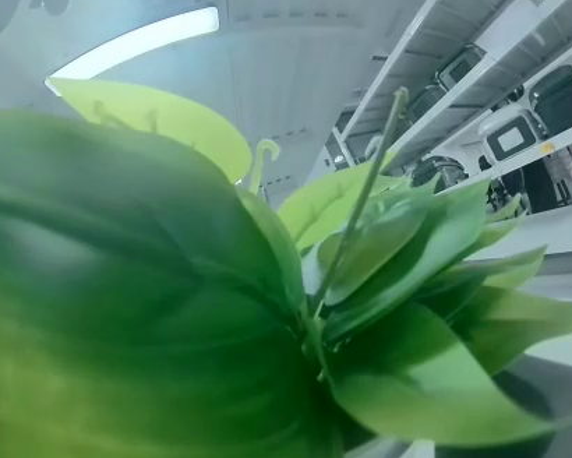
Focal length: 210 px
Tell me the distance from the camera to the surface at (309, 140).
The surface at (309, 140) sits about 3.479 meters away.
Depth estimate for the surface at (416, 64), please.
Its depth is about 1.031 meters.
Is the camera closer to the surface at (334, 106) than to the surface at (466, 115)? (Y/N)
N
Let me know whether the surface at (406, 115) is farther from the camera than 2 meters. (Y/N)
N
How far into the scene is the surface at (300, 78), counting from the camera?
The camera is 2.156 meters from the surface at (300, 78).
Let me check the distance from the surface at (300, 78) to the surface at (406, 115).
About 1.523 meters.
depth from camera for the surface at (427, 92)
That's 0.954 meters.
